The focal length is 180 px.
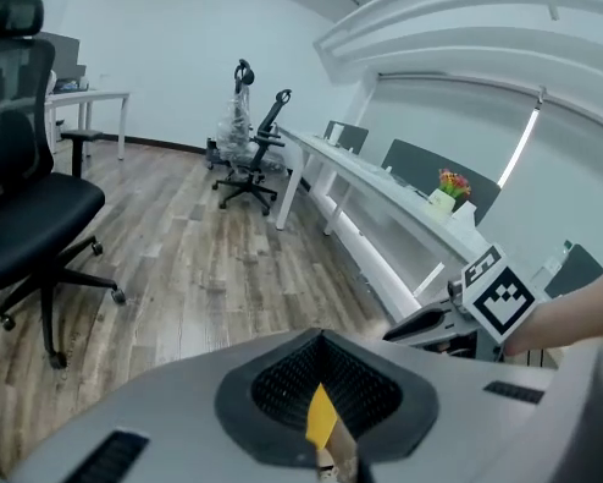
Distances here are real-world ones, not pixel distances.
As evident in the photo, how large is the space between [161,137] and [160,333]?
2.753 meters

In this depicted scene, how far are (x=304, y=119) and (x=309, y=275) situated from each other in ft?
7.856

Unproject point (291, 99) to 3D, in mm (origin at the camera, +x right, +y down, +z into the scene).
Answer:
(-183, -2009, 2249)

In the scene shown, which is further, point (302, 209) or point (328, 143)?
point (302, 209)

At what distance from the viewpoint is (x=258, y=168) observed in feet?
4.654

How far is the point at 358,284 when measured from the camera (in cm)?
132.2

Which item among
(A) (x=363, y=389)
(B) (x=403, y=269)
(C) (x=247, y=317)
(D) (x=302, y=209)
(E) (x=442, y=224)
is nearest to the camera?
(A) (x=363, y=389)

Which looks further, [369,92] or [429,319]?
[369,92]

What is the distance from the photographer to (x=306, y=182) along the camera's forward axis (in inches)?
106.70

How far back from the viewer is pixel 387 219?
5.114 feet

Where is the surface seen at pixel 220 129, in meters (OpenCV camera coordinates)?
(-0.643, -0.865, 1.259)

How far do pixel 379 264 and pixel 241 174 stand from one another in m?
1.403

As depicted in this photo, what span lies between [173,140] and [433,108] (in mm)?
3133

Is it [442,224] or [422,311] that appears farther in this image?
[442,224]

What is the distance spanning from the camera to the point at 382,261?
5.060ft

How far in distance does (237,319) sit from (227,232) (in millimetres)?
680

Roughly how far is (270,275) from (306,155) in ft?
2.771

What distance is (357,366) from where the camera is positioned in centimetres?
6.6

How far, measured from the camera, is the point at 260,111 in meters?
2.270

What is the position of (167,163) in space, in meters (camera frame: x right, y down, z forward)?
(-1.598, -0.914, 1.867)

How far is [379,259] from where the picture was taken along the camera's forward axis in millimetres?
1559

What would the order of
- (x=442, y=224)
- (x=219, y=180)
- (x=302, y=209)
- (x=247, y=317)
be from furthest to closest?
(x=302, y=209), (x=219, y=180), (x=247, y=317), (x=442, y=224)

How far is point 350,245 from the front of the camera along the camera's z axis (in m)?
1.684
